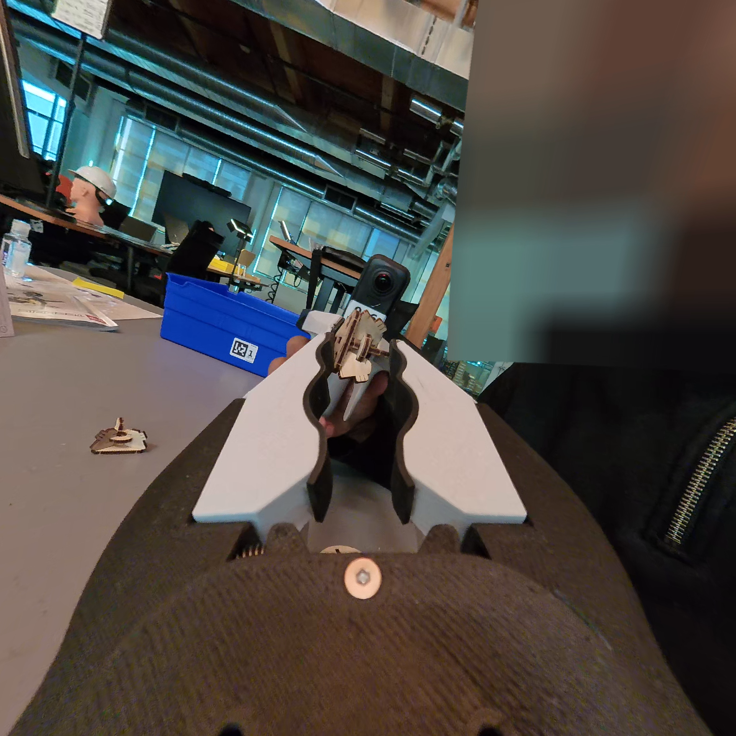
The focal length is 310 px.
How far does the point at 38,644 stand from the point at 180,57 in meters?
5.782

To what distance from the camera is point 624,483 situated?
199mm

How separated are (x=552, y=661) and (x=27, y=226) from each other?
2.534ft

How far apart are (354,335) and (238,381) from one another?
357 mm

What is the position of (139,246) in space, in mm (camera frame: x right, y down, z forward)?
(-1544, -823, 2088)

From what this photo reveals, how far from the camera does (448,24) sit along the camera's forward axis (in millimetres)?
2115

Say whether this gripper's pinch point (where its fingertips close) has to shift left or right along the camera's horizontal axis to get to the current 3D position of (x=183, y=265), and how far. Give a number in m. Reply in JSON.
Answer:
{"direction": "left", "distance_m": 1.327}

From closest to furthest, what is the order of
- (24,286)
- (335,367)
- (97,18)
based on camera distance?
(335,367) < (24,286) < (97,18)

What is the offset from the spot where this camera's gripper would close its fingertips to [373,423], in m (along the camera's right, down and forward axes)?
(0.005, 0.069, 0.151)

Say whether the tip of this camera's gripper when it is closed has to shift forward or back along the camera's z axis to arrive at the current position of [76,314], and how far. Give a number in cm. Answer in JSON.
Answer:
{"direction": "forward", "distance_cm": 26.2}

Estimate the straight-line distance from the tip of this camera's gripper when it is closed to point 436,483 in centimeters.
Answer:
9.3

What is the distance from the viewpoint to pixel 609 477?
20.9 cm

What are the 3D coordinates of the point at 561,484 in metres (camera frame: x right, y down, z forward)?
(0.044, 0.026, 0.070)

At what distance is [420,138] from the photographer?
3.817 m

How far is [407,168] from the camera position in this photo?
13.860 ft

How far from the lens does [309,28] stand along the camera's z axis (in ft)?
7.418

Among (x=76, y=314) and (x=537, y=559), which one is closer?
(x=537, y=559)

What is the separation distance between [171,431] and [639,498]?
351 millimetres

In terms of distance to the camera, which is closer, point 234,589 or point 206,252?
point 234,589

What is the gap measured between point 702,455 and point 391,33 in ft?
9.920

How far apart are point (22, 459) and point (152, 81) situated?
21.220 feet

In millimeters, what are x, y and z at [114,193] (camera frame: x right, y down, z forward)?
(-1839, -1267, 2236)

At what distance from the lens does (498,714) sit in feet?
0.124

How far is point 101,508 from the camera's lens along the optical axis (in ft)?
0.584

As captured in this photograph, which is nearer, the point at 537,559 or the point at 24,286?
the point at 537,559

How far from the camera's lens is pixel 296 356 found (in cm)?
11.4

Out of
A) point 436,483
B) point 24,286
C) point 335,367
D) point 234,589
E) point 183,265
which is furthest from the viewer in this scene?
point 183,265
